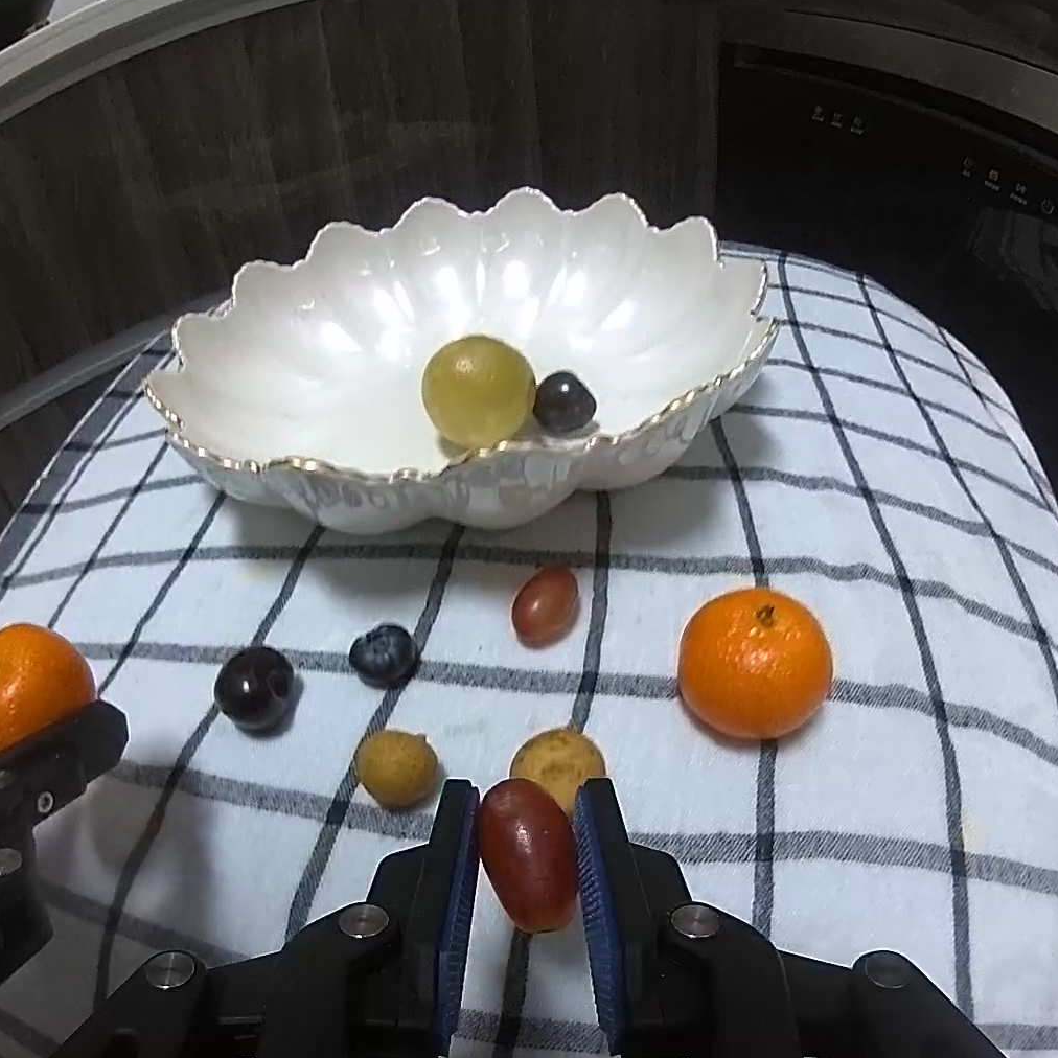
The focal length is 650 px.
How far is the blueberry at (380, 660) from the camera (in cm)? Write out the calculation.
True size ~ 2.2 cm
Edge pixels: (357, 675), (413, 640)
Size in the image = sqrt((413 - 357)**2 + (675 - 640)**2) = 66 px
Depth = focal length * true size / size in the image = 650 * 2.2 / 66 = 21.7 cm
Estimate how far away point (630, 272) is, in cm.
31.6
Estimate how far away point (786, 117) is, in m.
0.477
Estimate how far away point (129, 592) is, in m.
0.248
